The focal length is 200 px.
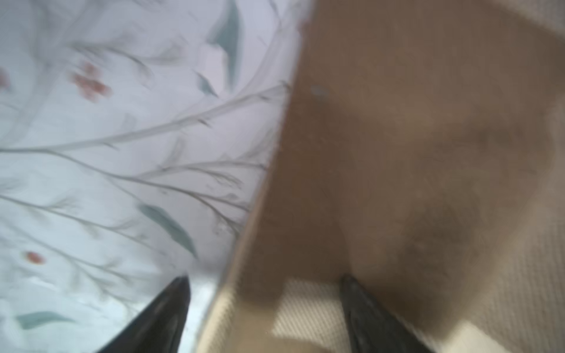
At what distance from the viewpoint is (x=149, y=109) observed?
7.7cm

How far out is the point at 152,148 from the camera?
8.1 cm

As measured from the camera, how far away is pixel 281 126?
0.080 m

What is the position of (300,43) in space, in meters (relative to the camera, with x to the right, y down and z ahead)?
(0.012, -0.046, 0.074)

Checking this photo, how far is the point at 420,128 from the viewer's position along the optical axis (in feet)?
0.256

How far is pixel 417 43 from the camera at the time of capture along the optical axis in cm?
7.3

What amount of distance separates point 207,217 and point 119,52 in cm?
6.7

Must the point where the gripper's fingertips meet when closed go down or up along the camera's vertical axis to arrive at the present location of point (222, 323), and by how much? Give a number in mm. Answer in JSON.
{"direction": "down", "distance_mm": 19}

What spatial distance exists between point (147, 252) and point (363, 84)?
0.113 meters

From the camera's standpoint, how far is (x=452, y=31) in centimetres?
7.2

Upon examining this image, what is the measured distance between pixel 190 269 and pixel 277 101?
0.262ft

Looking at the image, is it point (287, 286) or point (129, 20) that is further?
point (287, 286)

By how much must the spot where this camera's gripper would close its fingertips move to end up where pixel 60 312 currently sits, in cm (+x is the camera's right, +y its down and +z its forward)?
(-10.1, 1.2, 0.0)

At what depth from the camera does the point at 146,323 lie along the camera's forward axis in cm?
6.6

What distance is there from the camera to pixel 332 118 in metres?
0.078

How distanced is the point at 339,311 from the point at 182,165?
9.8 centimetres

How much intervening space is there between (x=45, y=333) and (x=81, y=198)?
7.4cm

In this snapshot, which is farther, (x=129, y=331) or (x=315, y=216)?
(x=315, y=216)

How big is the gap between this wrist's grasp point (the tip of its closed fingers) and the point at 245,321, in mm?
21

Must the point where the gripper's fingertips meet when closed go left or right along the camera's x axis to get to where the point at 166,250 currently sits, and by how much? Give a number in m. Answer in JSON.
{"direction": "left", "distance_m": 0.046}

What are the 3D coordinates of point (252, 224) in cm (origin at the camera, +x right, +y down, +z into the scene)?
(-0.7, 2.1, 8.8)

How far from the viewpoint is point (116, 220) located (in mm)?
86

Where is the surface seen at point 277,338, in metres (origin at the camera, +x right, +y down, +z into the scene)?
(0.005, 0.078, 0.100)

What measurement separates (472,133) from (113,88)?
0.141 m
